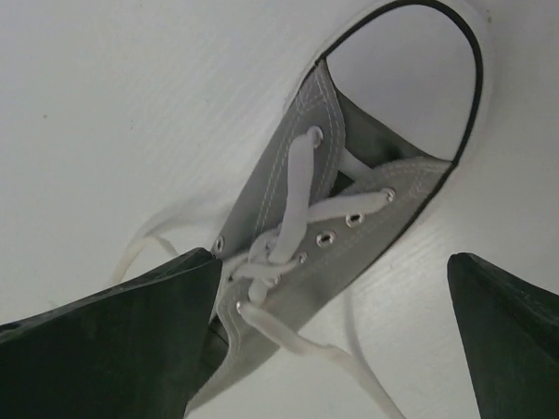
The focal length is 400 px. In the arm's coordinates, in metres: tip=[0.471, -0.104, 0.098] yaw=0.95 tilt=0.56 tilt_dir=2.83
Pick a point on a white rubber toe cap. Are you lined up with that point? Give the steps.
White rubber toe cap: at (403, 65)
Where the gripper would land: (349, 217)
Offset right in the picture ≈ 0.019 m
Offset up in the picture ≈ 0.068 m
Picture right, in the arm's axes = (cos(yaw), sin(yaw)) = (cos(0.95), sin(0.95)) = (0.582, 0.813)
Picture up, in the arm's axes = (-sin(yaw), cos(yaw)) = (-0.813, 0.582)
Move = offset right × picture right + offset up × picture up = 0.019 × (0.582, 0.813) + 0.068 × (-0.813, 0.582) = (-0.044, 0.055) m
New position = tip + move = (0.471, -0.104) + (-0.044, 0.055) = (0.427, -0.049) m
Distance to move = √((-0.044)² + 0.055²) = 0.070 m
Lined up (within 0.02 m)? 0.070 ≥ 0.02, so no
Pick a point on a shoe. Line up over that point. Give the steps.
Shoe: at (373, 138)
Where the gripper would land: (349, 217)
Offset right in the picture ≈ 0.009 m
Offset up in the picture ≈ 0.034 m
Picture right, in the arm's axes = (cos(yaw), sin(yaw)) = (cos(0.95), sin(0.95)) = (0.582, 0.813)
Picture up, in the arm's axes = (-sin(yaw), cos(yaw)) = (-0.813, 0.582)
Move = offset right × picture right + offset up × picture up = 0.009 × (0.582, 0.813) + 0.034 × (-0.813, 0.582) = (-0.022, 0.027) m
New position = tip + move = (0.471, -0.104) + (-0.022, 0.027) = (0.449, -0.077) m
Distance to move = √((-0.022)² + 0.027²) = 0.035 m
Lined up already (within 0.02 m)? 0.035 ≥ 0.02, so no
